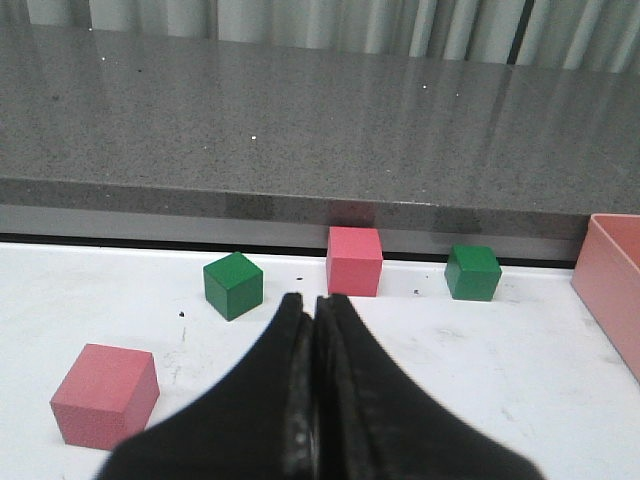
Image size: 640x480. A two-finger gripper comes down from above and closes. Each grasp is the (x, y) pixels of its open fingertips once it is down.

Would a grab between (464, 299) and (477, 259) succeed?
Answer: No

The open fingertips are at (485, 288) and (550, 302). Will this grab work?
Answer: No

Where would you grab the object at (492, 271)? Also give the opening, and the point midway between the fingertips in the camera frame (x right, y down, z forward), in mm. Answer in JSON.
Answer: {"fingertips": [[439, 268], [502, 285]], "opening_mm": 77, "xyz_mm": [185, 73, 609]}

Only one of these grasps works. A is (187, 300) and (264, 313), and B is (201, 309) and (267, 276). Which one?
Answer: B

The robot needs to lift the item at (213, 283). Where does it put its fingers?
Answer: [[196, 283], [270, 294]]

